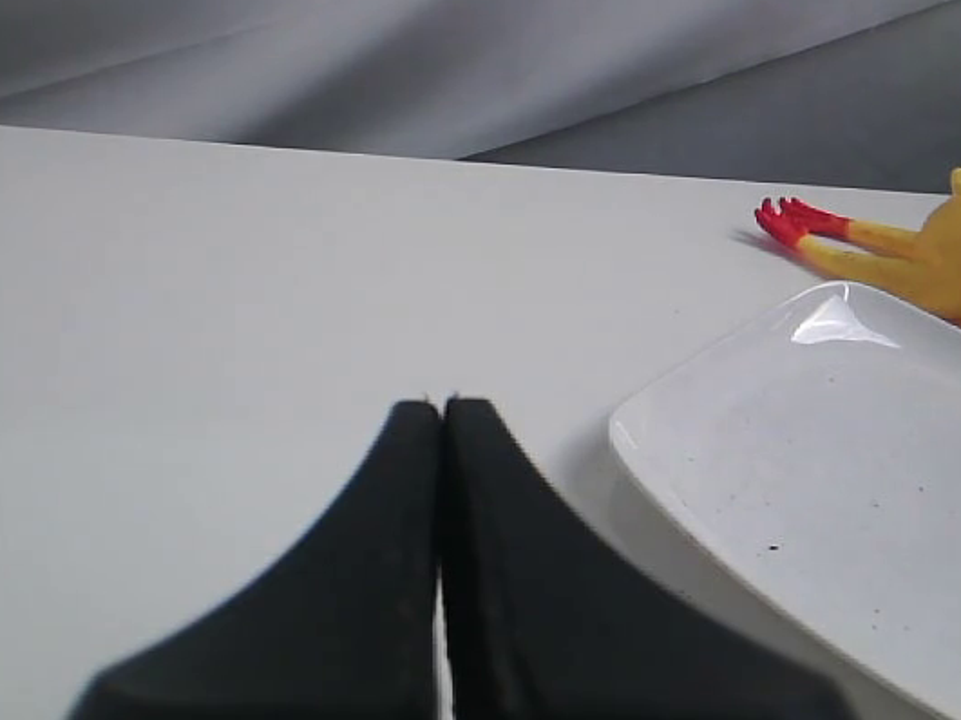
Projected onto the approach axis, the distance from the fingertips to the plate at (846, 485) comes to 22.8 cm.
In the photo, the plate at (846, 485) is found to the right of the gripper.
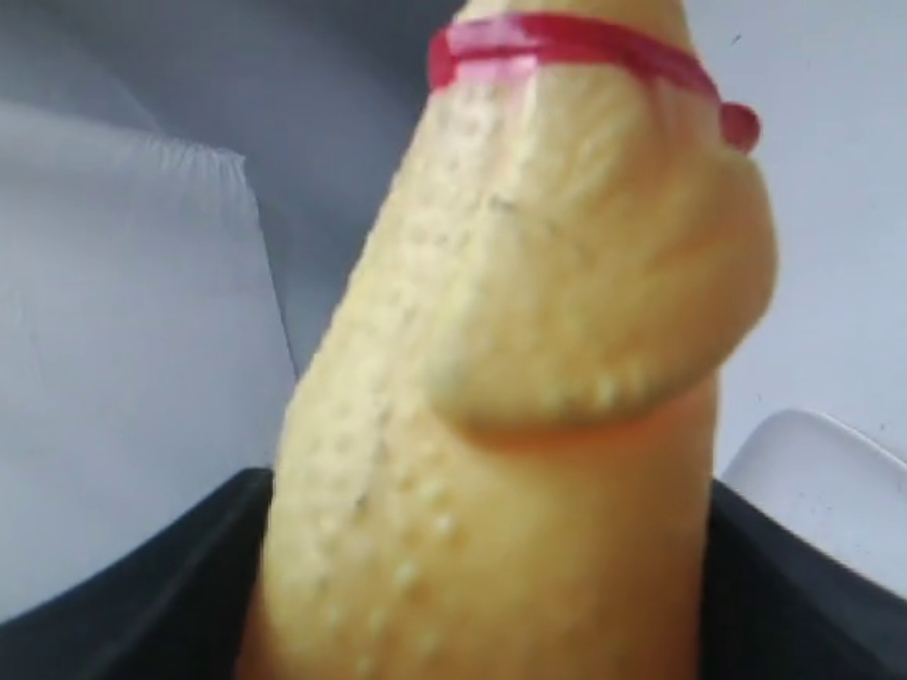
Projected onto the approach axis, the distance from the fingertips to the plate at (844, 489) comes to 20.6 cm.
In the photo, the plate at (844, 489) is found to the right of the gripper.
